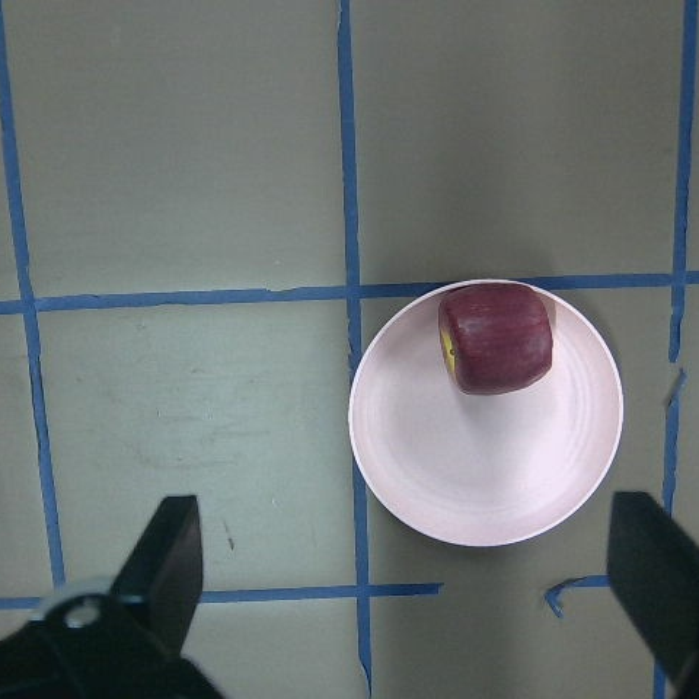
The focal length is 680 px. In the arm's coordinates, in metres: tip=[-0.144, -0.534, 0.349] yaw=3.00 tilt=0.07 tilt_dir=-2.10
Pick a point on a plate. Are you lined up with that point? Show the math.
Plate: at (469, 469)
Going straight down, the gripper lands at: (367, 334)
Offset right in the image ≈ 0.078 m
Offset up in the image ≈ -0.105 m
Image right, in the arm's axes = (cos(yaw), sin(yaw)) = (cos(3.00), sin(3.00)) = (-0.990, 0.141)
Image up, in the arm's axes = (-sin(yaw), cos(yaw)) = (-0.141, -0.990)
Move = offset right × image right + offset up × image up = 0.078 × (-0.990, 0.141) + (-0.105) × (-0.141, -0.990) = (-0.062, 0.115) m
Target = tip + move = (-0.144, -0.534) + (-0.062, 0.115) = (-0.206, -0.419) m
Length of the move = √((-0.062)² + 0.115²) = 0.131 m
Lined up (within 0.02 m)? 0.131 ≥ 0.02, so no
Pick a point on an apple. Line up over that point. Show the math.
Apple: at (495, 334)
Going straight down, the gripper lands at: (367, 334)
Offset right in the image ≈ 0.079 m
Offset up in the image ≈ 0.009 m
Image right, in the arm's axes = (cos(yaw), sin(yaw)) = (cos(3.00), sin(3.00)) = (-0.990, 0.141)
Image up, in the arm's axes = (-sin(yaw), cos(yaw)) = (-0.141, -0.990)
Move = offset right × image right + offset up × image up = 0.079 × (-0.990, 0.141) + 0.009 × (-0.141, -0.990) = (-0.079, 0.002) m
Target = tip + move = (-0.144, -0.534) + (-0.079, 0.002) = (-0.223, -0.532) m
Length of the move = √((-0.079)² + 0.002²) = 0.079 m
Lined up already (within 0.02 m)? 0.079 ≥ 0.02, so no
